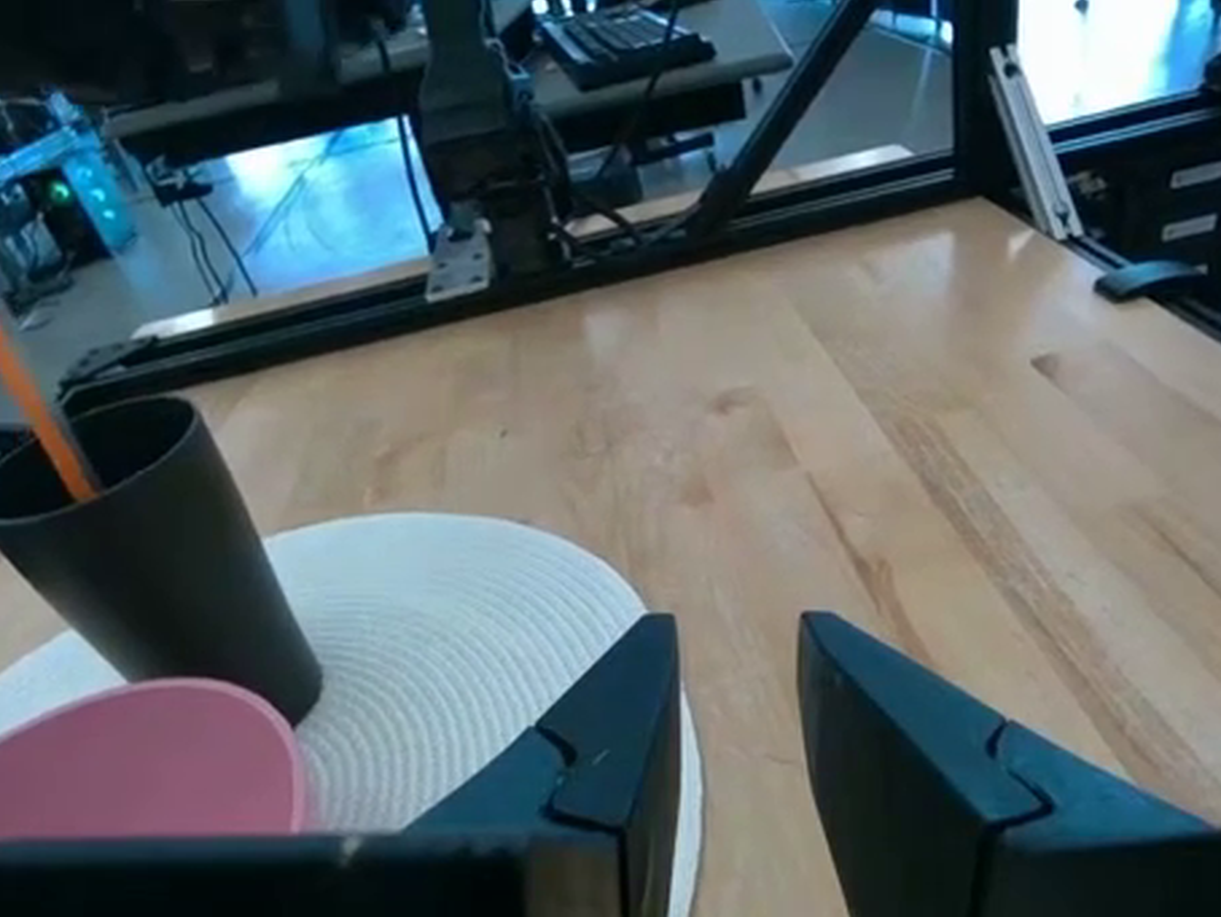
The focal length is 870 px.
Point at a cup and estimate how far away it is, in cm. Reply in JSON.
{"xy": [143, 563], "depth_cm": 29.4}
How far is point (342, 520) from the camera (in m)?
0.494
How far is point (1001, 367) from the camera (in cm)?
49.0
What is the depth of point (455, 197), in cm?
65.0
